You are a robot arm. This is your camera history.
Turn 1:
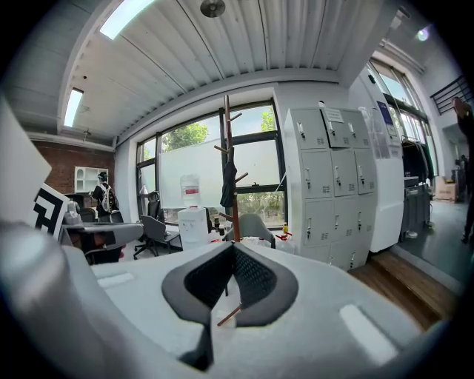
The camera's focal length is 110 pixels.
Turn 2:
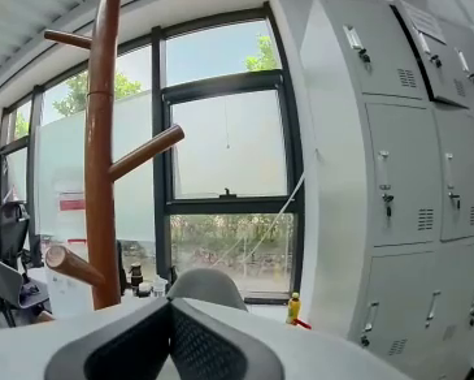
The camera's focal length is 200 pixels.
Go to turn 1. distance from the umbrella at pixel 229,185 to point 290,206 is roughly 1.20m
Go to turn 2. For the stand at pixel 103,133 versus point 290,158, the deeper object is point 290,158.
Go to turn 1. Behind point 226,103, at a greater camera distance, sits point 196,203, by 0.81m.
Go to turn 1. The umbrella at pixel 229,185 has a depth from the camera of 0.55m.
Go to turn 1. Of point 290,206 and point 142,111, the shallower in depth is point 290,206.
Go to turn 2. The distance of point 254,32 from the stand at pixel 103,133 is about 1.70m.
